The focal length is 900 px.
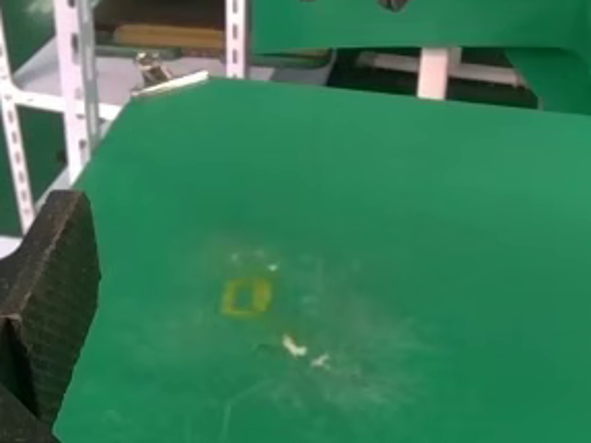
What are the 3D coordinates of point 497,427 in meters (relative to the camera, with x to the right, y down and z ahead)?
(0.114, 0.115, 0.511)

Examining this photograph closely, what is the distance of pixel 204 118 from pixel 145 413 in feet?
1.041

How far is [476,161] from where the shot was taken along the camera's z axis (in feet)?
2.372

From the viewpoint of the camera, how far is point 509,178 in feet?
2.320

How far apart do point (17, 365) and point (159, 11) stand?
177.3 cm

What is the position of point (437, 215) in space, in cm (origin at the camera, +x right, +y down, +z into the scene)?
(10.6, -0.5, 66.5)

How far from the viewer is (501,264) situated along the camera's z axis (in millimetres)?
623

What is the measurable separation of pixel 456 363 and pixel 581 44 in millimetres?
943

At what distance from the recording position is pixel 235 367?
541 mm

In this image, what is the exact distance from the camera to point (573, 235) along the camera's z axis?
654 millimetres

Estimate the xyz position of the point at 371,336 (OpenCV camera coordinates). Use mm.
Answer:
(48, 71, 566)

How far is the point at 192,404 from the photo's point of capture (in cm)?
51.7

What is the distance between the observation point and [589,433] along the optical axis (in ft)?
1.674

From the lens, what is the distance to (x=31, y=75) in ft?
5.368

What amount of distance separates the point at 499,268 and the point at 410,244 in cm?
6.4

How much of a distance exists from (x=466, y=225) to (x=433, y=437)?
19.9cm

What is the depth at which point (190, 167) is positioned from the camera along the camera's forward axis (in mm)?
701
